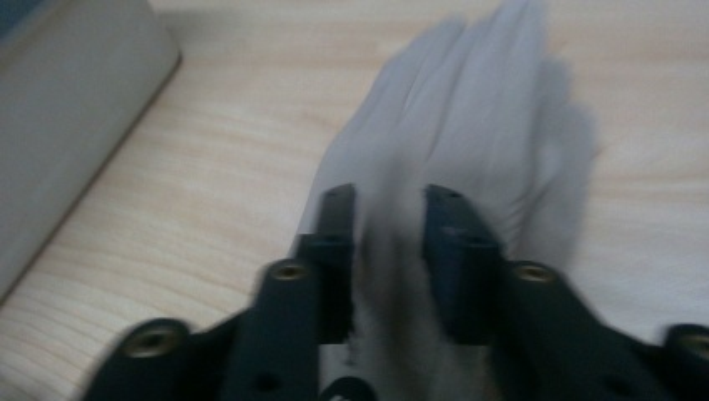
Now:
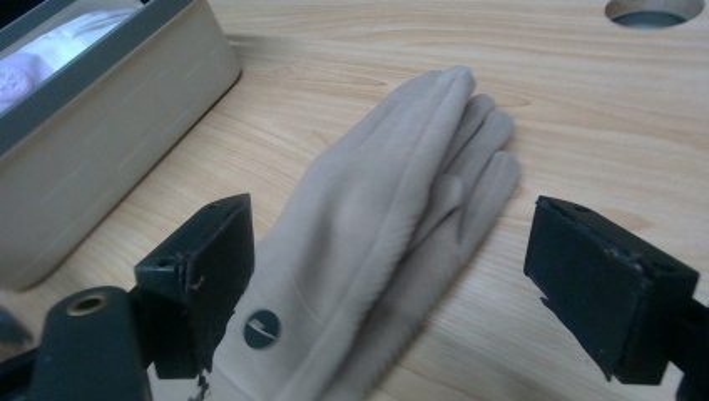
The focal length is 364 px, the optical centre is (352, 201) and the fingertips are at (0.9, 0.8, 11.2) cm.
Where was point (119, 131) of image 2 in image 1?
[25, 146]
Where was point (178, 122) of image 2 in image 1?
[109, 126]
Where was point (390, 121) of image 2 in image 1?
[433, 79]
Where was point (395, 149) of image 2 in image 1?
[471, 112]
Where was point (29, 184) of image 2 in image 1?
out of view
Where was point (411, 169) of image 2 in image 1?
[501, 138]
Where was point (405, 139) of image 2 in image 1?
[481, 97]
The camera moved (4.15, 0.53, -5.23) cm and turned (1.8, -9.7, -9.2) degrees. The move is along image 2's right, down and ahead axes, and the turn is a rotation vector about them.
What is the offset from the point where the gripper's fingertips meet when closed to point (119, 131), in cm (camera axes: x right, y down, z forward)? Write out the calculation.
Match in image 1: (25, 146)
Lens distortion: small
With the camera's turn undone = (25, 146) rotated by (-1.8, 9.7, 9.2) degrees = (134, 123)
Parallax in x = 134 - 119 = 15 px
Pixels from centre = 134 - 352 = -218 px
Depth = (focal length * move right - pixels from centre * move ahead) / parallax = (364 * 4.15 - (-218) * (-5.23)) / 15 = (1510.6 - 1140.14) / 15 = 370.46 / 15 = 24.7 cm
Right of the camera ~ -16.0 cm
Down from the camera ~ -4.8 cm
From the fingertips = (right, down, depth) - fingertips = (-16.0, -4.8, 24.7) - (0.9, 0.8, 11.2) = (-16.9, -5.6, 13.5) cm
Between the fingers? no
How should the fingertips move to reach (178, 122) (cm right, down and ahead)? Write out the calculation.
Match in image 1: (109, 126)
Lens distortion: small
With the camera's turn undone = (109, 126) rotated by (-1.8, 9.7, 9.2) degrees = (203, 114)
Parallax in x = 203 - 178 = 25 px
Pixels from centre = 203 - 352 = -149 px
Depth = (focal length * move right - pixels from centre * move ahead) / parallax = (364 * 4.15 - (-149) * (-5.23)) / 25 = (1510.6 - 779.27) / 25 = 731.33 / 25 = 29.3 cm
Right of the camera ~ -14.1 cm
Down from the camera ~ -6.4 cm
From the fingertips = (right, down, depth) - fingertips = (-14.1, -6.4, 29.3) - (0.9, 0.8, 11.2) = (-15.0, -7.2, 18.1) cm
Between the fingers? no
